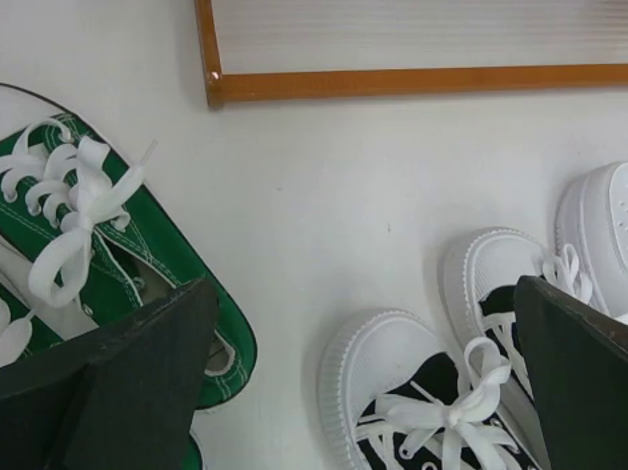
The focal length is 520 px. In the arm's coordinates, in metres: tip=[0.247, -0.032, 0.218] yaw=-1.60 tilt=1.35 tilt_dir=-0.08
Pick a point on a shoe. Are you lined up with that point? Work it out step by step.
Shoe: at (426, 446)
Going straight down, the gripper lands at: (295, 397)
Gap right in the image ≈ 0.067 m
Gap up in the image ≈ -0.031 m
Image right, in the arm's axes = (cos(yaw), sin(yaw)) = (cos(-1.60), sin(-1.60)) = (-0.029, -1.000)
Image up, in the arm's axes = (-sin(yaw), cos(yaw)) = (1.000, -0.029)
Move = gap right × image right + gap up × image up = 0.067 × (-0.029, -1.000) + (-0.031) × (1.000, -0.029) = (-0.033, -0.066) m
Goal = tip + move = (0.247, -0.032) + (-0.033, -0.066) = (0.214, -0.098) m
Distance to move = √((-0.033)² + (-0.066)²) = 0.074 m
Lined up (within 0.02 m)? 0.074 ≥ 0.02, so no
